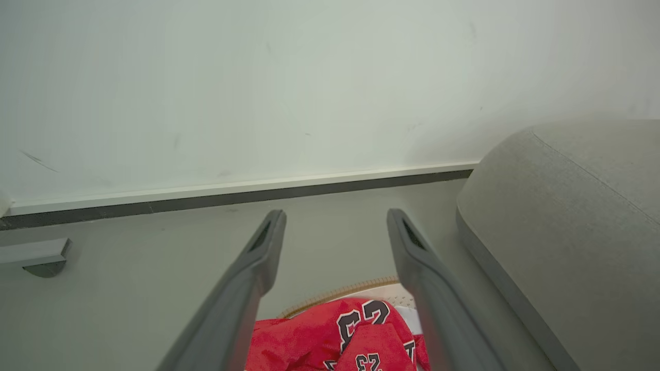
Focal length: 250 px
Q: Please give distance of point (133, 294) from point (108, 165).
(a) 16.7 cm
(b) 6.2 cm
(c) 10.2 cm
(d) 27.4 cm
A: d
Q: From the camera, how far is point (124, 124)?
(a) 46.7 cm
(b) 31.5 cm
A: a
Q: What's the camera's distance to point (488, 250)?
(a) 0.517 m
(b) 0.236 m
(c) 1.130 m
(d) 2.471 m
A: a
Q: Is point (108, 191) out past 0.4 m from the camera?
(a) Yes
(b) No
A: a
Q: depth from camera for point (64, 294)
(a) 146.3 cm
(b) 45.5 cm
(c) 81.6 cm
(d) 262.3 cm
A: b
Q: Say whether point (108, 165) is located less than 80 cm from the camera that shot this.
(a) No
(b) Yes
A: b
